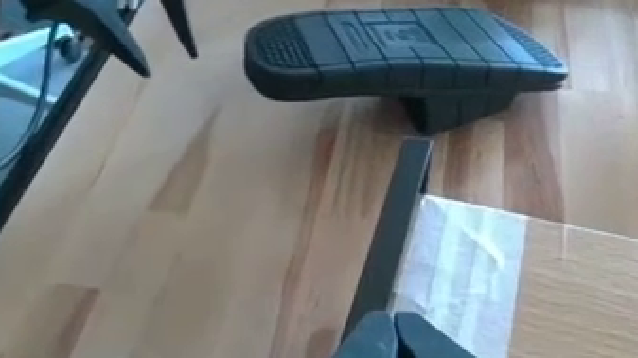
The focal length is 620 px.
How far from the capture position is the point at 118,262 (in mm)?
428

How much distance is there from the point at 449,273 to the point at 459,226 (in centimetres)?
2.4

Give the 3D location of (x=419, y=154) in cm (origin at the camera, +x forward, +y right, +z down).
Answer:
(23.4, 3.8, -0.9)

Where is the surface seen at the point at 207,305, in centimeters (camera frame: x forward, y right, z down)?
(40.0, -7.3, 8.4)

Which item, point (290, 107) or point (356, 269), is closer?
point (356, 269)

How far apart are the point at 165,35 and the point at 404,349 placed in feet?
1.86

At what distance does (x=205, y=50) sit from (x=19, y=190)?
20.8cm

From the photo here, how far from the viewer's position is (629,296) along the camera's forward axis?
0.23 meters

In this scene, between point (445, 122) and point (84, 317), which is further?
point (445, 122)

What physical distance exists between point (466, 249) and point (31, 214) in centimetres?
35.0

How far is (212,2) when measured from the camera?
2.091 feet

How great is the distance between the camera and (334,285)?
0.41 meters

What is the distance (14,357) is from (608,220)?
409 mm

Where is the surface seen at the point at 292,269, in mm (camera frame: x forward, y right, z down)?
(416, -18, 62)

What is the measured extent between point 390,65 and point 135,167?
214 mm

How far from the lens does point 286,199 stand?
1.505 ft

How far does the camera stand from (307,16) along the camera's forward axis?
1.605 ft

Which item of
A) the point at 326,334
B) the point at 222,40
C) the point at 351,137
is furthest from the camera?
the point at 222,40

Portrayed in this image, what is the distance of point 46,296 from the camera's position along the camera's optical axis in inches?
16.23

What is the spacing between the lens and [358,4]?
0.62 metres

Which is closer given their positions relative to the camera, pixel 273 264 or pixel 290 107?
pixel 273 264

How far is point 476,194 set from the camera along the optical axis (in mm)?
453

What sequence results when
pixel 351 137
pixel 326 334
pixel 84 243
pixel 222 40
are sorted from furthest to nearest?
pixel 222 40 > pixel 351 137 > pixel 84 243 > pixel 326 334
